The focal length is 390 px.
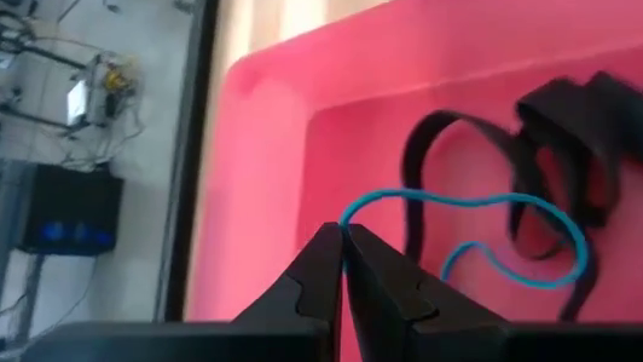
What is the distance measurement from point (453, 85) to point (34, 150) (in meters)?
4.049

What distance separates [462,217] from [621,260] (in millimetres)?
62

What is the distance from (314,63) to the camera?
21.4 centimetres

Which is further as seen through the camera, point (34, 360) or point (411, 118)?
point (411, 118)

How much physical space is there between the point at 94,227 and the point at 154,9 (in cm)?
149.6

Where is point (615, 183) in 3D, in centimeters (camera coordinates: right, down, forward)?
(10.5, 0.1, 14.3)

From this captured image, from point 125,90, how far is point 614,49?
2.937 metres

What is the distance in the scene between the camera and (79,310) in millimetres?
2472

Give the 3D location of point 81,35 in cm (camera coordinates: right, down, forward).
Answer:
(-220.0, -132.8, 344.8)

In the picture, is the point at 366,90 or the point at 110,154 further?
the point at 110,154

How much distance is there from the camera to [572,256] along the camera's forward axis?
0.160 meters

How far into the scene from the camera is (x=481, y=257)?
183 millimetres

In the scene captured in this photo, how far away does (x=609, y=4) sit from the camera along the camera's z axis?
0.470 ft

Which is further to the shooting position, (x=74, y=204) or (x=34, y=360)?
(x=74, y=204)

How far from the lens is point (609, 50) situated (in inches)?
6.41

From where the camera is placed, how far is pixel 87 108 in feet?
9.012

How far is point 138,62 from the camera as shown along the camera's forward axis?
8.488 feet

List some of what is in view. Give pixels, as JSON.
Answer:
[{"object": "thin blue rubber band", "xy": [486, 202]}]
